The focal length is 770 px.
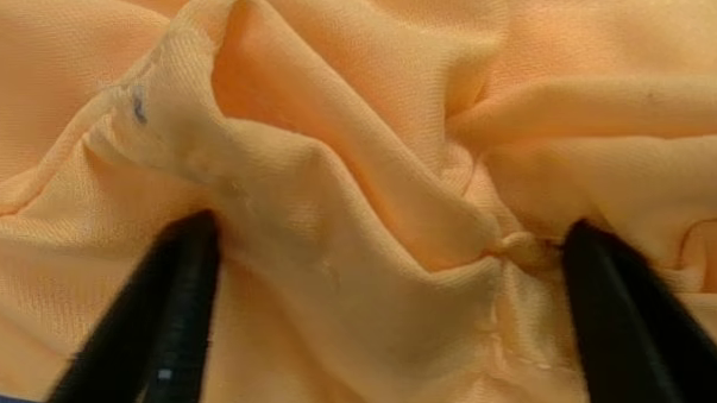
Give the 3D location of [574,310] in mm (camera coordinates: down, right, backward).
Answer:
(16, 31, -111)

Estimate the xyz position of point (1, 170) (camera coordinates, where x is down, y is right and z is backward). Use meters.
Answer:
(-0.005, -0.059, -0.125)

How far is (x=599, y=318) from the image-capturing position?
0.338ft

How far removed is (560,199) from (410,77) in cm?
2.8

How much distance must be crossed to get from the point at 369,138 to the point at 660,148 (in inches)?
1.54

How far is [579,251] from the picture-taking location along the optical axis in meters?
0.111

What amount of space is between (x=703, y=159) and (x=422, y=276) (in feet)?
0.132

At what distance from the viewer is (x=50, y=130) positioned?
0.405 feet

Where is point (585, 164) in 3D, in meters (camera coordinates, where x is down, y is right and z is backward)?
(-0.005, 0.031, -0.109)

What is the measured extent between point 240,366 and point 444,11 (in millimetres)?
64

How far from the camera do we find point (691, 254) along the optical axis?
114 millimetres

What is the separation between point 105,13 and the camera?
117 mm

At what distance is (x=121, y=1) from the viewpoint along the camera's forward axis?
11.9 cm

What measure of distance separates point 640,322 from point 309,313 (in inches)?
1.87

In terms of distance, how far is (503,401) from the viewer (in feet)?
0.385

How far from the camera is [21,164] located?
125 mm

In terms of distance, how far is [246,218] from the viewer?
0.368 ft
